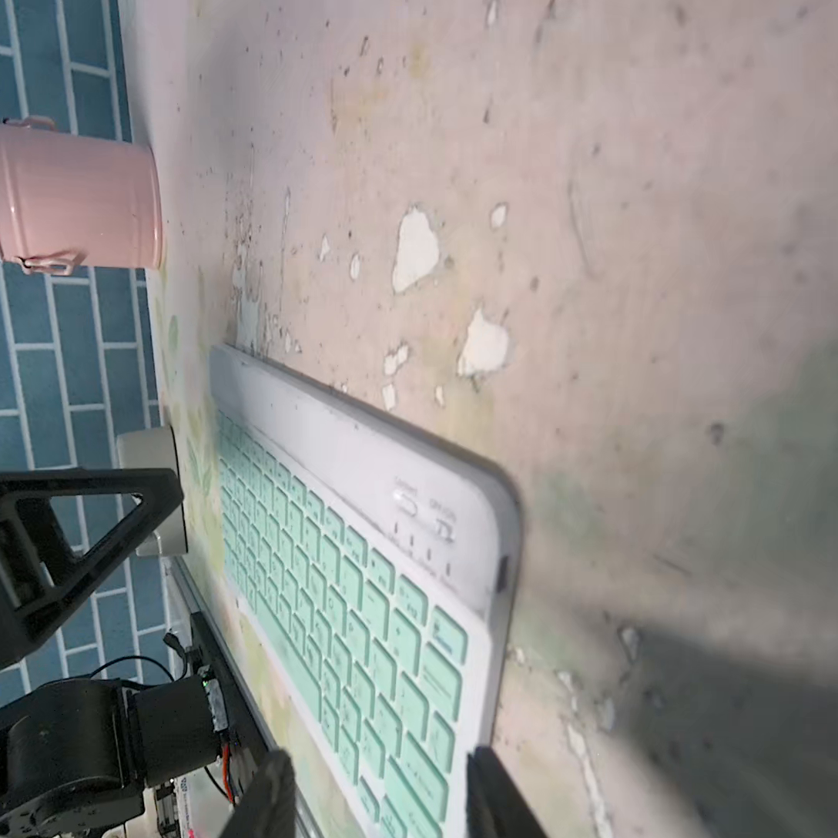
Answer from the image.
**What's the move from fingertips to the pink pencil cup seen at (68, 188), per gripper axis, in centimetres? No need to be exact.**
left 22 centimetres; up 9 centimetres; forward 36 centimetres

